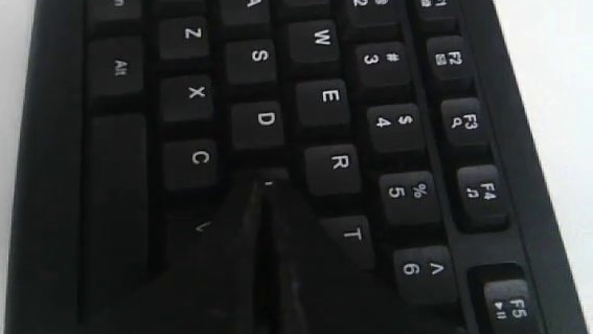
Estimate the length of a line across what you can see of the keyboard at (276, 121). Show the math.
Actual span ~ 14.2 cm
Opposite edges: (23, 121), (526, 121)
Span in pixels = 526 - 23 = 503 px
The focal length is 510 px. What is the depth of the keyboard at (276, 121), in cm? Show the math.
Distance from the camera = focal length * actual span / span in pixels = 510 * 14.2 / 503 = 14.4 cm
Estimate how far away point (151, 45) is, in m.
0.152
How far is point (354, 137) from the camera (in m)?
0.144
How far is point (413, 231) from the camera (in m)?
0.134
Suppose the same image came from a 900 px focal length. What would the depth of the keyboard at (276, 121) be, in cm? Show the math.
Distance from the camera = focal length * actual span / span in pixels = 900 * 14.2 / 503 = 25.4 cm
